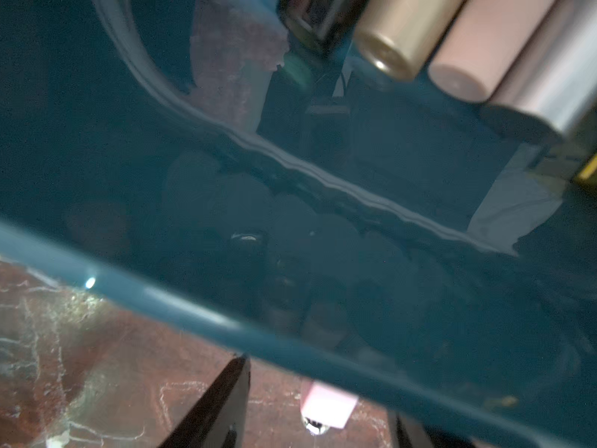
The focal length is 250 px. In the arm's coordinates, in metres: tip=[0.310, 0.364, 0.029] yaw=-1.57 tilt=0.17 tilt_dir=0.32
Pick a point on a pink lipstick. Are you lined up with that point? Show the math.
Pink lipstick: pixel (327, 405)
Where the gripper would land: (318, 332)
Error right in the picture ≈ 0.004 m
Error up in the picture ≈ -0.019 m
Picture right, in the arm's axes = (cos(yaw), sin(yaw)) = (cos(-1.57), sin(-1.57)) = (0.001, -1.000)
Picture up, in the arm's axes = (-sin(yaw), cos(yaw)) = (1.000, 0.001)
Move = error right * picture right + error up * picture up = 0.004 * (0.001, -1.000) + (-0.019) * (1.000, 0.001) = (-0.019, -0.004) m
Target = tip + move = (0.310, 0.364) + (-0.019, -0.004) = (0.291, 0.360) m
Distance to move = sqrt((-0.019)^2 + (-0.004)^2) = 0.019 m
Lined up (within 0.02 m)? 0.019 < 0.02, so yes
